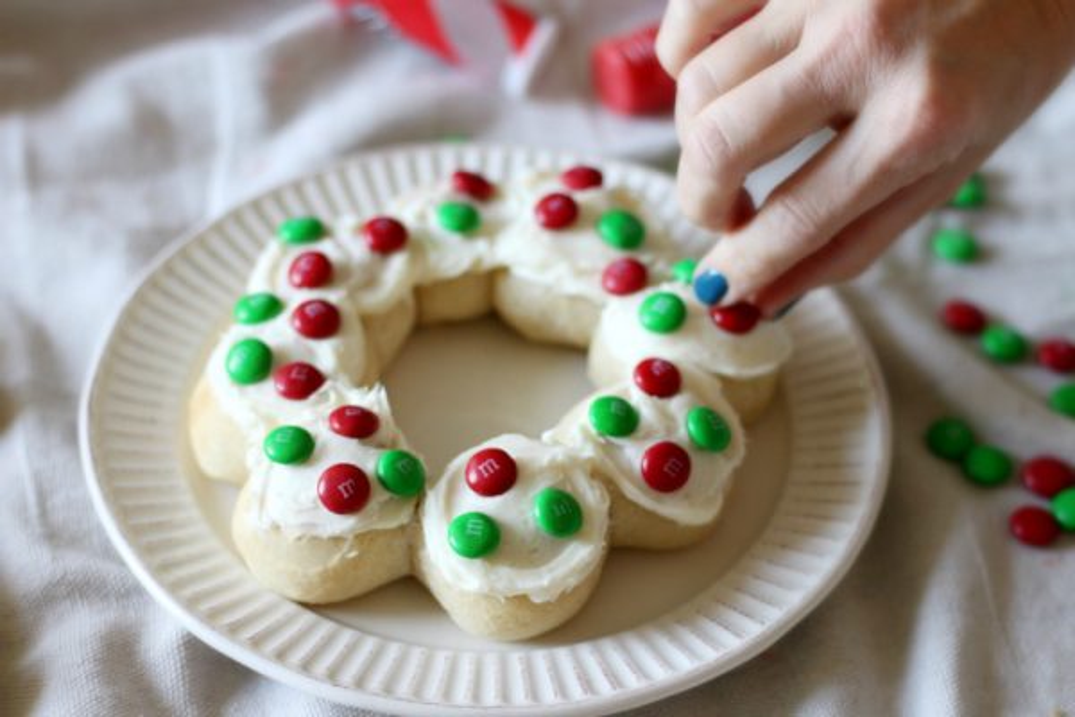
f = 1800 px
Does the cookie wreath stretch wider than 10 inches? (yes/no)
No.
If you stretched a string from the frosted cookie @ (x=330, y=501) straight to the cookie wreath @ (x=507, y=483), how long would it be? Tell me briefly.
It comes to 1.8 inches.
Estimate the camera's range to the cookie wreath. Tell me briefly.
About 18.2 inches.
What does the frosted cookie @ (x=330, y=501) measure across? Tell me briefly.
My estimate is 1.7 inches.
